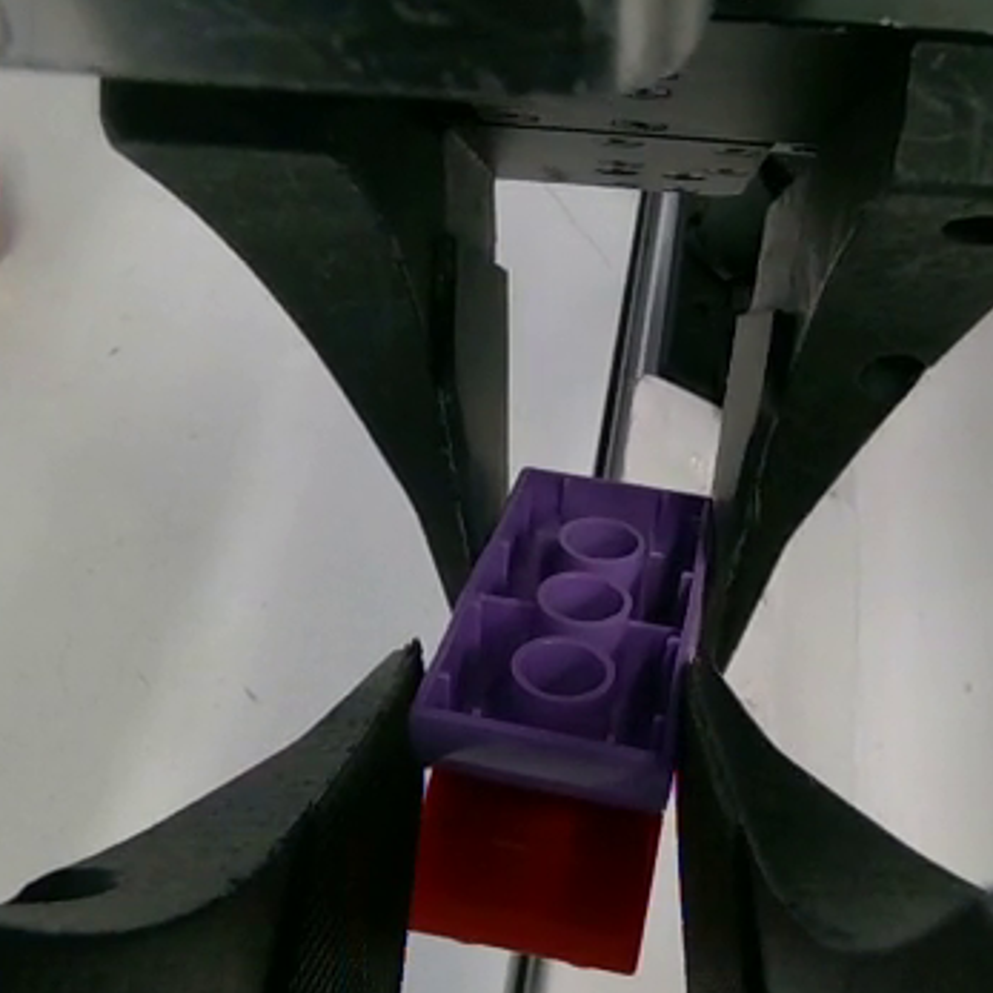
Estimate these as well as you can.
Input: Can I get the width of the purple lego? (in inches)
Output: 1.2 in
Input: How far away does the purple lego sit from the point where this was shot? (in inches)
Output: 5.6 in
